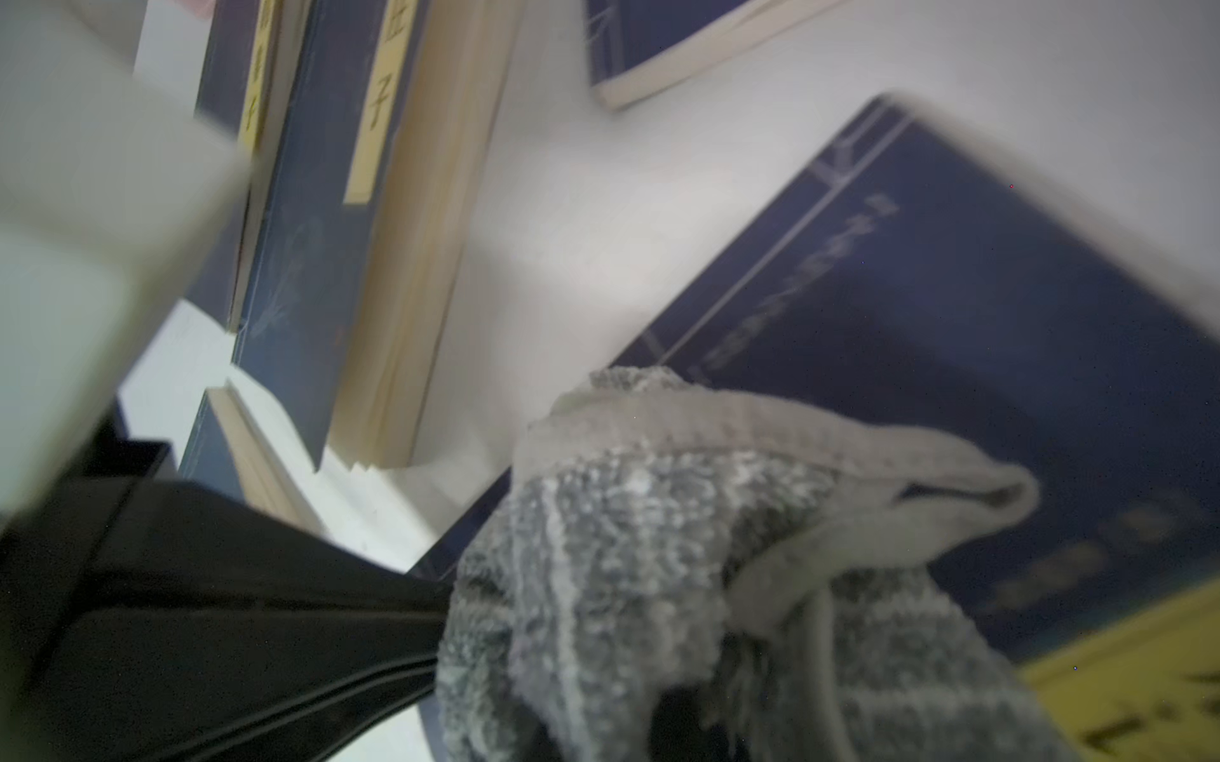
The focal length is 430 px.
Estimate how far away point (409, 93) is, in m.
0.14
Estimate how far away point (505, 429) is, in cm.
13.2
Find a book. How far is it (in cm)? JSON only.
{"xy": [472, 27], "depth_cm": 13.9}
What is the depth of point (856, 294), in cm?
8.4
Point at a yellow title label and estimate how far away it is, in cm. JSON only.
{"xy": [358, 181], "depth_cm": 14.5}
